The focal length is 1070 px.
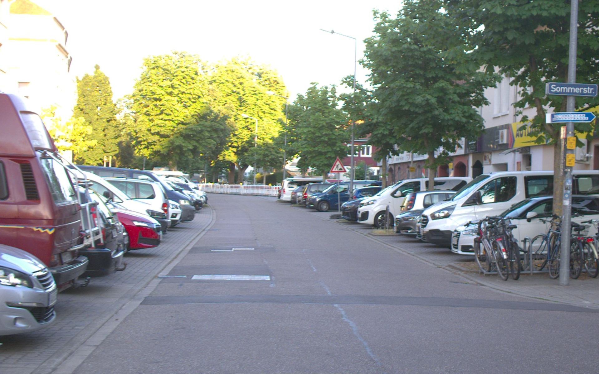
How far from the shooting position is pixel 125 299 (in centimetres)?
1449

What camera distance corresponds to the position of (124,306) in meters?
13.7

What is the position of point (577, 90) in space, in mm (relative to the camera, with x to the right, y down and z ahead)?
(4484, -1481, 17112)

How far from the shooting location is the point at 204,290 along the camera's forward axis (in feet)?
52.6

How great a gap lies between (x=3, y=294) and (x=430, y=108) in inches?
1052

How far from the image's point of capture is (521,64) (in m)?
20.0

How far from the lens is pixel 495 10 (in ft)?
62.1

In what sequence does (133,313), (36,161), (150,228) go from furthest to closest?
(150,228), (133,313), (36,161)

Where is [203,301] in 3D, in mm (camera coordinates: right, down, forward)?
(-1250, 1576, 14295)

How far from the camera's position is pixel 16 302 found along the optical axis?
29.8 feet

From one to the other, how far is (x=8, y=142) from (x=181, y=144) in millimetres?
55560

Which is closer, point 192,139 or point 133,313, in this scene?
point 133,313

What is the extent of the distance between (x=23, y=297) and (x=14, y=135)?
3030 mm

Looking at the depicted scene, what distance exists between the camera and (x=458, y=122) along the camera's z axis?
3399 cm

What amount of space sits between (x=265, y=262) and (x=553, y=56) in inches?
275

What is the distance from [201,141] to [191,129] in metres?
1.28

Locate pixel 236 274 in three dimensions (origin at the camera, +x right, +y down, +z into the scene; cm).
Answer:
(-108, 161, 1902)

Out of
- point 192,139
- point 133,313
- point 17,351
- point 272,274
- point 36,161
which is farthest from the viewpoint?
point 192,139

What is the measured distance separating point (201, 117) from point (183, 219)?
34.5m

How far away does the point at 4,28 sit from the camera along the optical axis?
222ft

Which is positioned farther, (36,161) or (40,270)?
(36,161)

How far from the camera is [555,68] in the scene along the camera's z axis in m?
22.3

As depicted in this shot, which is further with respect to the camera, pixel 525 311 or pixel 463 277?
pixel 463 277
